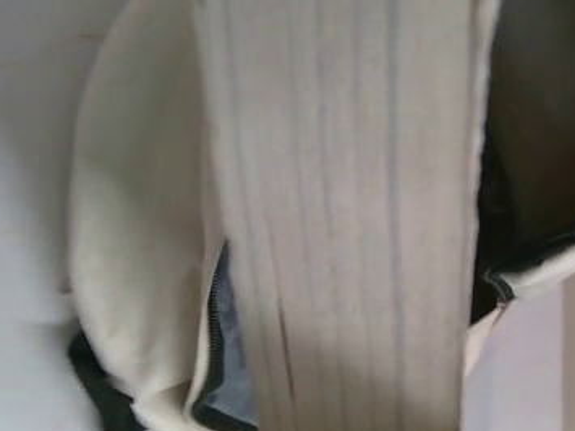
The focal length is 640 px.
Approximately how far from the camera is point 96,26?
1.079 feet

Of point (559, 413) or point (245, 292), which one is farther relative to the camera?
point (559, 413)

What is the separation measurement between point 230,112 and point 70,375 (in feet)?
0.91

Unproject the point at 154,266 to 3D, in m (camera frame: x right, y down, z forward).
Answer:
(-0.058, 0.023, 0.290)

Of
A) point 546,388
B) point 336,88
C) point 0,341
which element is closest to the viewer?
point 336,88

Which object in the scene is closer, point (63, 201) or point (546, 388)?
point (63, 201)

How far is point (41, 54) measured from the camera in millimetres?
306

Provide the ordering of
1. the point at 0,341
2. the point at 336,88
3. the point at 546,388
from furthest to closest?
the point at 546,388 → the point at 0,341 → the point at 336,88

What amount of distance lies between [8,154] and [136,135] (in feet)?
0.18

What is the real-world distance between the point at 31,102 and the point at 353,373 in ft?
0.93

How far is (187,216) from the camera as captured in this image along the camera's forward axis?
29.6cm

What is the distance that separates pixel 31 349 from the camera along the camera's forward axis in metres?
0.28

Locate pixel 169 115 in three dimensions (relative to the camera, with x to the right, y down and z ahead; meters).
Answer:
(-0.052, -0.044, 0.296)

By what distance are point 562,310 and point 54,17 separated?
28.37 inches

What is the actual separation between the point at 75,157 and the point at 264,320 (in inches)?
9.85

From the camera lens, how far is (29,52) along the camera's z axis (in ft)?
0.99

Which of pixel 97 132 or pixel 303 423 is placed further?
pixel 97 132

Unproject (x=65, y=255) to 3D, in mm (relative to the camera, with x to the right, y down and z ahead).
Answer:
(-100, 18, 302)

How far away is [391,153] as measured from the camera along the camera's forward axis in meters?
0.04

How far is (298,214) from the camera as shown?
46 millimetres

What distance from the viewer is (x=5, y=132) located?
11.38 inches

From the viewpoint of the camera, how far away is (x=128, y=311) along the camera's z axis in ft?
0.94
